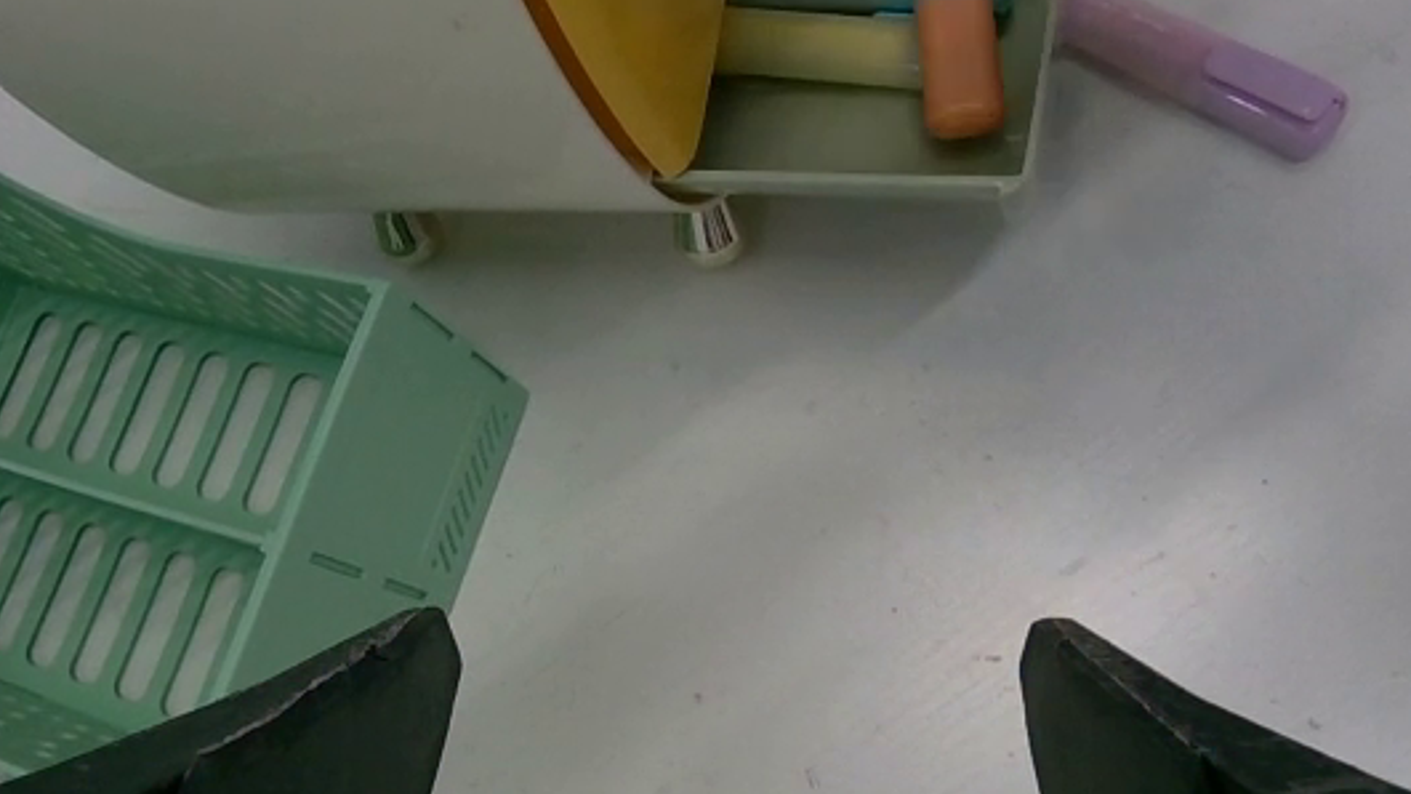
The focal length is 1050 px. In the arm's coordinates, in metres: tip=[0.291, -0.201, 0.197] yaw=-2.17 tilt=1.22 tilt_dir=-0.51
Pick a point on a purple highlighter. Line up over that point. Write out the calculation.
Purple highlighter: at (1231, 83)
Spot straight below the gripper: (890, 763)
Offset right in the image ≈ 0.119 m
Offset up in the image ≈ 0.209 m
Image right, in the arm's axes = (cos(yaw), sin(yaw)) = (cos(-2.17), sin(-2.17)) = (-0.564, -0.826)
Image up, in the arm's axes = (-sin(yaw), cos(yaw)) = (0.826, -0.564)
Move = offset right × image right + offset up × image up = 0.119 × (-0.564, -0.826) + 0.209 × (0.826, -0.564) = (0.106, -0.216) m
Target = tip + move = (0.291, -0.201) + (0.106, -0.216) = (0.397, -0.417) m
Distance to move = √(0.106² + (-0.216)²) = 0.241 m
Lined up to begin with (within 0.02 m)? 0.241 ≥ 0.02, so no
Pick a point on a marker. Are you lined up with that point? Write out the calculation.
Marker: at (941, 30)
Spot straight below the gripper: (890, 763)
Offset right in the image ≈ 0.030 m
Offset up in the image ≈ 0.212 m
Image right, in the arm's axes = (cos(yaw), sin(yaw)) = (cos(-2.17), sin(-2.17)) = (-0.564, -0.826)
Image up, in the arm's axes = (-sin(yaw), cos(yaw)) = (0.826, -0.564)
Move = offset right × image right + offset up × image up = 0.030 × (-0.564, -0.826) + 0.212 × (0.826, -0.564) = (0.158, -0.144) m
Target = tip + move = (0.291, -0.201) + (0.158, -0.144) = (0.449, -0.345) m
Distance to move = √(0.158² + (-0.144)²) = 0.214 m
Lined up (within 0.02 m)? 0.214 ≥ 0.02, so no
